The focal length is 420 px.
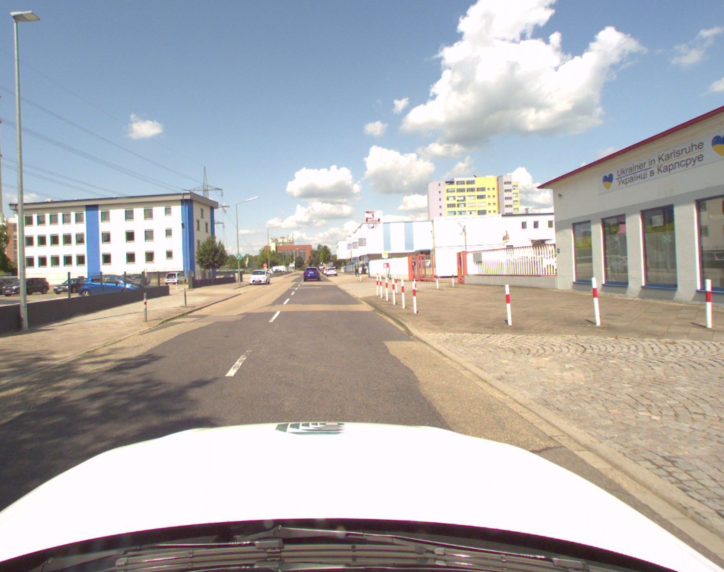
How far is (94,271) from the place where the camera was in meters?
54.9

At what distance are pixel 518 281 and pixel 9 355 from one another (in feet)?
67.3

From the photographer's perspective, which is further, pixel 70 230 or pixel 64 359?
pixel 70 230

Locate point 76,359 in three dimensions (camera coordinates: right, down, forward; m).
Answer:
(-5.81, 1.49, 7.87)

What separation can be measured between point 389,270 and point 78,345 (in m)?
33.0

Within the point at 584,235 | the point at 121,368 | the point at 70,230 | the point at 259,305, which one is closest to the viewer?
the point at 121,368

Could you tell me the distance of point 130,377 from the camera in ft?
20.3

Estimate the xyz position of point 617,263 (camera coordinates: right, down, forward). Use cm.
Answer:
(834, -78, 1536)

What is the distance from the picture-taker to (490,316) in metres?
11.8

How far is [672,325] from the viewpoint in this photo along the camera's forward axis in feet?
31.0

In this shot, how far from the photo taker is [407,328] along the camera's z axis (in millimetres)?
10711

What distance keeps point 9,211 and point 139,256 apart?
67.7ft

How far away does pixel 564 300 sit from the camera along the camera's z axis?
15.3 metres

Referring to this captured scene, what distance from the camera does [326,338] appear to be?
9.59 metres

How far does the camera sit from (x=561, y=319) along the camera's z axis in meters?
10.6

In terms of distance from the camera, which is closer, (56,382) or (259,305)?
(56,382)

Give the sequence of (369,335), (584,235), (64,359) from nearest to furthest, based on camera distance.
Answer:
(64,359) < (369,335) < (584,235)

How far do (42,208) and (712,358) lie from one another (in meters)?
70.1

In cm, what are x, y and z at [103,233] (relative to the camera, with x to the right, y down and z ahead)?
(-3684, -732, 5472)

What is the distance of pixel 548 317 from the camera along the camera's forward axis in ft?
36.4

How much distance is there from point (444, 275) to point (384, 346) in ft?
110

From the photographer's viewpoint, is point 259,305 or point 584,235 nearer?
point 584,235

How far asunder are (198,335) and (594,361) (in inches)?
325
